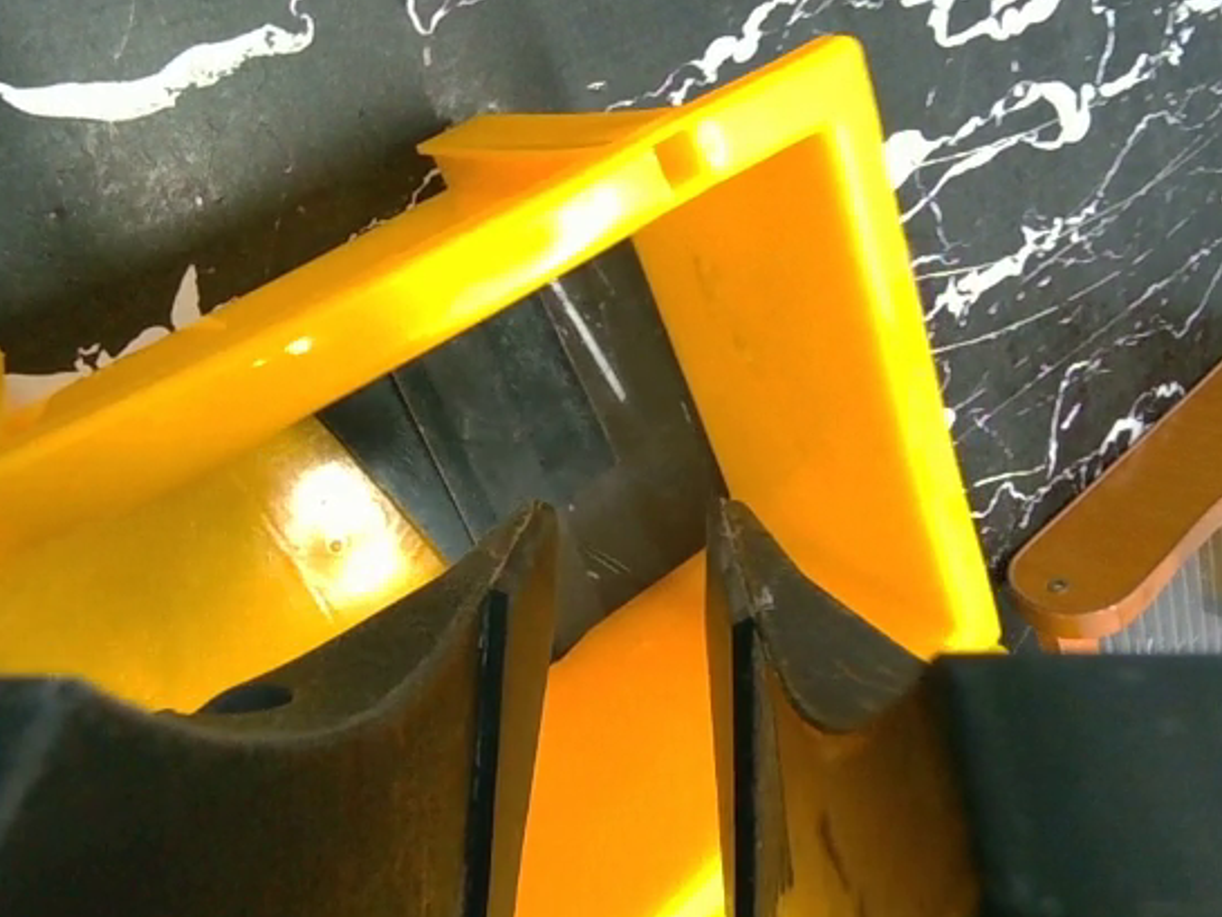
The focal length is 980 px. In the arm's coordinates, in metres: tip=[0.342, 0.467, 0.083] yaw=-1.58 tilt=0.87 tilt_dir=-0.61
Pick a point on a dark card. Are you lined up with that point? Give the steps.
Dark card: at (498, 395)
Where the gripper would land, going straight down: (473, 446)
Error right in the image ≈ 0.006 m
Error up in the image ≈ 0.010 m
Image right, in the arm's axes = (cos(yaw), sin(yaw)) = (cos(-1.58), sin(-1.58)) = (-0.009, -1.000)
Image up, in the arm's axes = (-sin(yaw), cos(yaw)) = (1.000, -0.009)
Move = error right × image right + error up × image up = 0.006 × (-0.009, -1.000) + 0.010 × (1.000, -0.009) = (0.010, -0.006) m
Target = tip + move = (0.342, 0.467) + (0.010, -0.006) = (0.352, 0.461) m
Distance to move = √(0.010² + (-0.006)²) = 0.012 m
Lined up (within 0.02 m)? 0.012 < 0.02, so yes
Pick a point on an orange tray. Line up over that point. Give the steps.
Orange tray: at (801, 303)
Where the gripper would land, going straight down: (473, 446)
Error right in the image ≈ 0.035 m
Error up in the image ≈ 0.031 m
Image right, in the arm's axes = (cos(yaw), sin(yaw)) = (cos(-1.58), sin(-1.58)) = (-0.009, -1.000)
Image up, in the arm's axes = (-sin(yaw), cos(yaw)) = (1.000, -0.009)
Move = error right × image right + error up × image up = 0.035 × (-0.009, -1.000) + 0.031 × (1.000, -0.009) = (0.031, -0.035) m
Target = tip + move = (0.342, 0.467) + (0.031, -0.035) = (0.373, 0.432) m
Distance to move = √(0.031² + (-0.035)²) = 0.047 m
Lined up to begin with (within 0.02 m)? 0.047 ≥ 0.02, so no
